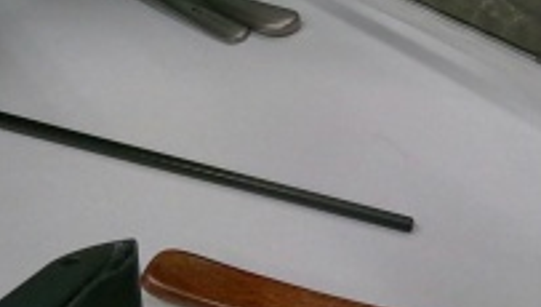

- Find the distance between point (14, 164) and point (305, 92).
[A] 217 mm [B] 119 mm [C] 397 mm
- B
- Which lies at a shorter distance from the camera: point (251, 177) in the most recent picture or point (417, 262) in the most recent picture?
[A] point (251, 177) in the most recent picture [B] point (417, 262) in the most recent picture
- B
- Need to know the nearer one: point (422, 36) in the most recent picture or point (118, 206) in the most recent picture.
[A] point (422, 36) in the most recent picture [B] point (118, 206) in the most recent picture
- B
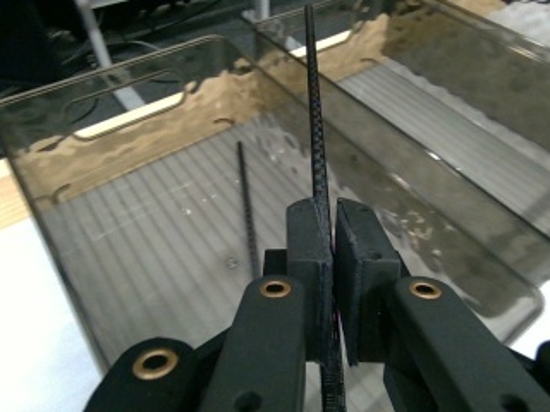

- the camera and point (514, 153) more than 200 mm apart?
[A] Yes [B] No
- A
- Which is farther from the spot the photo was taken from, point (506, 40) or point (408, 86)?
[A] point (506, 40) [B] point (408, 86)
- B
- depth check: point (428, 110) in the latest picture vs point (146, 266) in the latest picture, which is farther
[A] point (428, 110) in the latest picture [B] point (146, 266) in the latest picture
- A
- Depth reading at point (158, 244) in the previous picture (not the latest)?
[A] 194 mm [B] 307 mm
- A
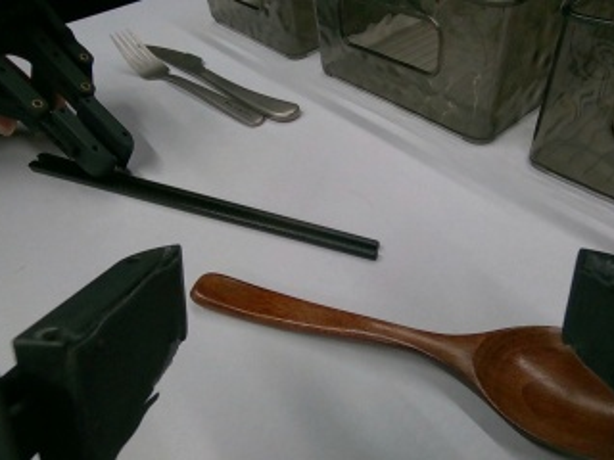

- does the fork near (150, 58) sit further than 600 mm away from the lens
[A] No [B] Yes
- A
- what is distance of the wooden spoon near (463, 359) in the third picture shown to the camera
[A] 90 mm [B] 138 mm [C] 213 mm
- B
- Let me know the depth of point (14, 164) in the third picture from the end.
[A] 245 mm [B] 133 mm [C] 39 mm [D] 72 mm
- A
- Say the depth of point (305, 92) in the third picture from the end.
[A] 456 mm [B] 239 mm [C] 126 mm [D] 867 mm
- B
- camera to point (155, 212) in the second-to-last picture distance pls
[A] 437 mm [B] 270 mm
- B
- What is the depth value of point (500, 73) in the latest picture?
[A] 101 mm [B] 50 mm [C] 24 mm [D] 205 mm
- D
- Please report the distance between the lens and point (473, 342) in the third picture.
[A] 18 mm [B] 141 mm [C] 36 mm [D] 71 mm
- B
